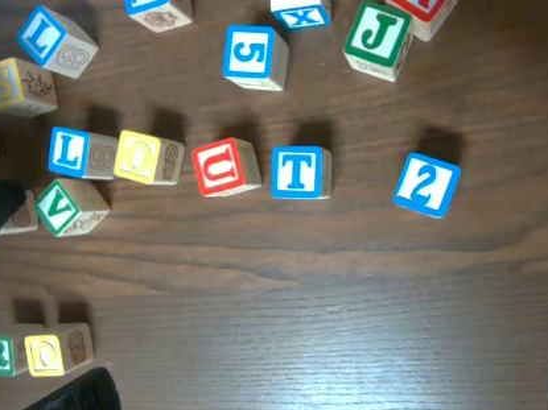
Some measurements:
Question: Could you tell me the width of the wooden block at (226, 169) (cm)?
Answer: 3.9 cm wide.

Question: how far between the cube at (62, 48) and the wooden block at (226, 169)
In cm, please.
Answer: approx 14.5 cm

